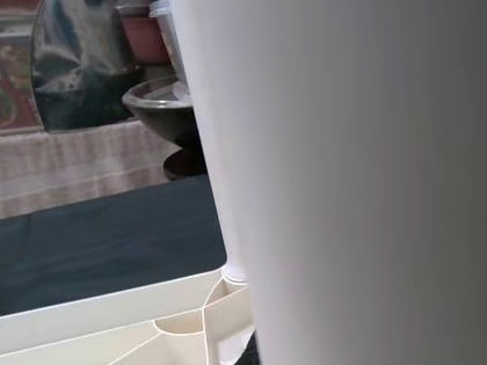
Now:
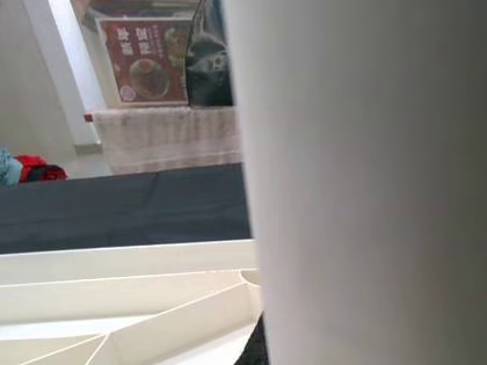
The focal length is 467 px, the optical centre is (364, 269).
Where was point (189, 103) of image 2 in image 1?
[45, 128]
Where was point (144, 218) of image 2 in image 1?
[22, 272]
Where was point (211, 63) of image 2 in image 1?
[63, 82]
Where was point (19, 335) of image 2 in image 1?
out of view
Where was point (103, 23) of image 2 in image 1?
out of view
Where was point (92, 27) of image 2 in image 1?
out of view
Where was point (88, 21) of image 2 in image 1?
out of view
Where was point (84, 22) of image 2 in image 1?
out of view
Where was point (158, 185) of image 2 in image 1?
[30, 231]
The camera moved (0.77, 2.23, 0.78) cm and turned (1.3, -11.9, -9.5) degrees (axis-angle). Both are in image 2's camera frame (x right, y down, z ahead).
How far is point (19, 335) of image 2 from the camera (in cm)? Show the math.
Same point in image 1: out of view, so can't triangulate
Depth: about 32.8 cm
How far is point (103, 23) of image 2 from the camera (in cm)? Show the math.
Same point in image 1: out of view, so can't triangulate
Depth: about 90.8 cm
